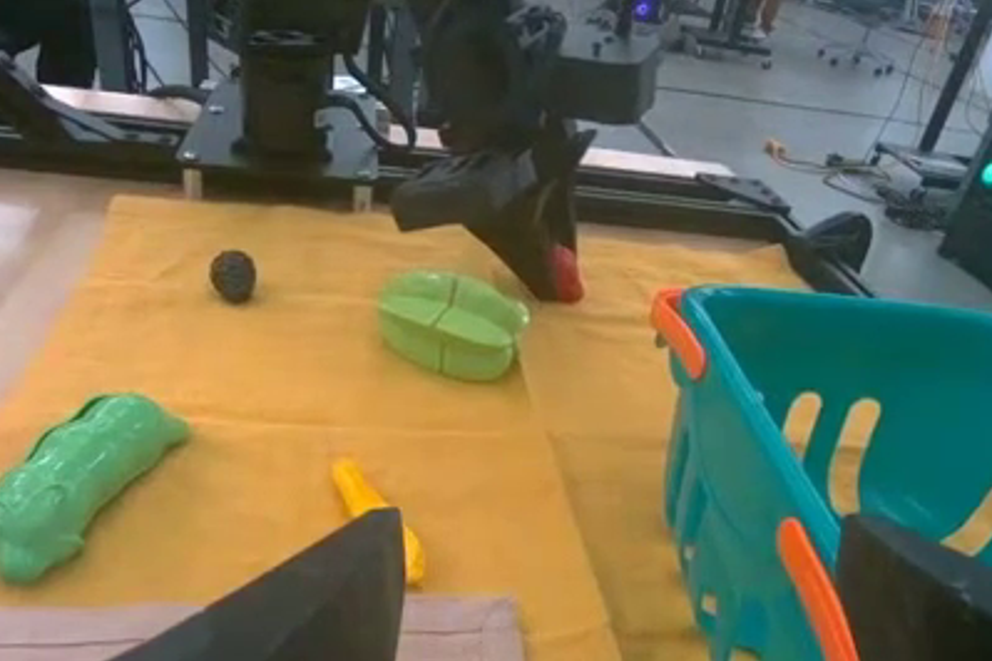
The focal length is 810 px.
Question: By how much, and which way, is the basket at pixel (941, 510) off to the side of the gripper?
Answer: Roughly 15.6 centimeters to the right for the basket at pixel (941, 510).

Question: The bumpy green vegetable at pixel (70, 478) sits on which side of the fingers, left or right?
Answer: Left for the bumpy green vegetable at pixel (70, 478).

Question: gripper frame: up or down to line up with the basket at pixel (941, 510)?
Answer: For pointing at the basket at pixel (941, 510), the required vertical shift in the tool frame is down.

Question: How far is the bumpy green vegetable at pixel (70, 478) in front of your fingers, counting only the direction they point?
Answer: 14.2 centimeters ahead.

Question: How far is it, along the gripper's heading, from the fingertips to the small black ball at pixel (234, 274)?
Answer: Around 31.1 centimeters to go.

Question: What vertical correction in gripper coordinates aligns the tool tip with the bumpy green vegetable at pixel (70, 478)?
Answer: The gripper's vertical error to the bumpy green vegetable at pixel (70, 478), expressed in its own frame, is 5.0 centimeters down.

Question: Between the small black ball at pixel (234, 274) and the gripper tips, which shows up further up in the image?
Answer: In the image, the small black ball at pixel (234, 274) appears further up.

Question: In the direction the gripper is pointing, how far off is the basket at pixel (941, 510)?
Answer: It's 20.7 centimeters.

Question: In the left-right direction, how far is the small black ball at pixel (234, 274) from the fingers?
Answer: 16.4 centimeters to the left to line up with the small black ball at pixel (234, 274).

